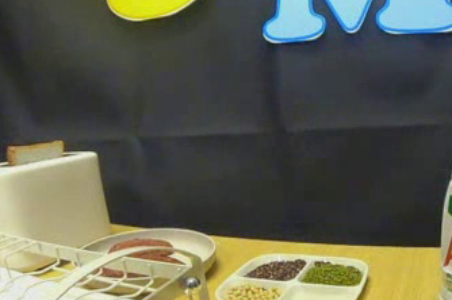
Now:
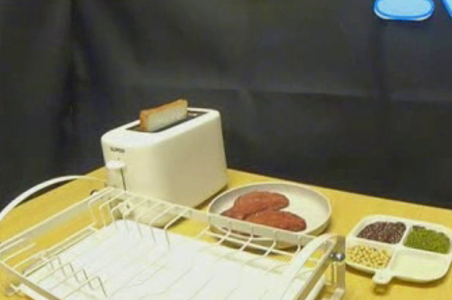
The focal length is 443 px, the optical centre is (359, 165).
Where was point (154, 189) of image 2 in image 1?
[12, 224]
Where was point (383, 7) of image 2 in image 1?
[273, 30]
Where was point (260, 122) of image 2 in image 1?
[152, 172]
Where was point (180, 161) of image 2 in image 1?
[45, 197]
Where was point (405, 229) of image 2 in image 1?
[304, 265]
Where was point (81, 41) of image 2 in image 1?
out of view
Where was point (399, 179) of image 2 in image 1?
[308, 221]
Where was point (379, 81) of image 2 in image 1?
[272, 110]
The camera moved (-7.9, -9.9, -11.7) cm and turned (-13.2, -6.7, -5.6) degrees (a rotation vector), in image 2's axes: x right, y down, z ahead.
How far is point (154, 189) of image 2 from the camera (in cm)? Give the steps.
Same point in image 1: (12, 224)
Lens distortion: too large to triangulate
Depth ≈ 60.0 cm
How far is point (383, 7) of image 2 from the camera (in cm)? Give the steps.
Same point in image 1: (273, 30)
Lens distortion: too large to triangulate
Depth ≈ 74.7 cm
